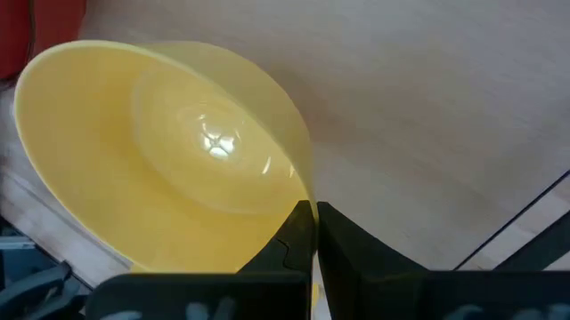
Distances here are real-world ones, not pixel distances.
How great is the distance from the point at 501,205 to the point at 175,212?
0.167 meters

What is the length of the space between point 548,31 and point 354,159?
0.095m

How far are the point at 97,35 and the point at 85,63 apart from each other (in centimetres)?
11.6

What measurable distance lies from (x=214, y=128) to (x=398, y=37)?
97 millimetres

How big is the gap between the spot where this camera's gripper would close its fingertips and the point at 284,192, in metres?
0.036

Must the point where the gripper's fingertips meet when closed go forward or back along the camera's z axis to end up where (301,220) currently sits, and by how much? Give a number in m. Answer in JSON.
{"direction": "back", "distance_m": 0.023}

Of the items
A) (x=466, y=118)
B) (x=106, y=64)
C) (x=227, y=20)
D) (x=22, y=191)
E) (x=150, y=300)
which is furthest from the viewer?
(x=22, y=191)

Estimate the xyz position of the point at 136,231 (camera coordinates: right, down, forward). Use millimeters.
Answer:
(-77, 36, 147)

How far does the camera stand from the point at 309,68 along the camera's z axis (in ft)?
0.501

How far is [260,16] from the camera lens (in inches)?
6.04

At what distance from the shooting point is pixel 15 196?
0.593 metres

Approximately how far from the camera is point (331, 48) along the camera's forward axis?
14.6 cm

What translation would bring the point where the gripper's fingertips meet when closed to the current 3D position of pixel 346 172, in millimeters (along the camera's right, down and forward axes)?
(23, -12, 56)

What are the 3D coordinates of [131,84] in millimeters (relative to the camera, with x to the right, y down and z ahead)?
(-68, -34, 127)

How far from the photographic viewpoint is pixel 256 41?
158 millimetres

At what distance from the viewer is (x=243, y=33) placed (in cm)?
15.9

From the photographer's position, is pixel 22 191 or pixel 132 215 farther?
pixel 22 191

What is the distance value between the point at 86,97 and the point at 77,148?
0.028m

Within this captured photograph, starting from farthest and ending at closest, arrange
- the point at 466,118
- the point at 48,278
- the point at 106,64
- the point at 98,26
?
1. the point at 48,278
2. the point at 98,26
3. the point at 466,118
4. the point at 106,64

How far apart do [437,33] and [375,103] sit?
0.040 metres

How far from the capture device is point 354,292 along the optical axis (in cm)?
6.3

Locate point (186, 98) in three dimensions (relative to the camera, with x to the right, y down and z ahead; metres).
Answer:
(-0.046, -0.029, 0.133)

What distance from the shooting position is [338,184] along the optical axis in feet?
0.554

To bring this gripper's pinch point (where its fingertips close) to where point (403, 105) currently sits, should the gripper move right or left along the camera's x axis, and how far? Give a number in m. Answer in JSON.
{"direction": "right", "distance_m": 0.047}

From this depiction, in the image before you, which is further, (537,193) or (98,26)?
(98,26)

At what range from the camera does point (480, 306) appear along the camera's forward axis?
0.122 ft

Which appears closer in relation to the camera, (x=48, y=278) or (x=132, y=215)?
(x=132, y=215)
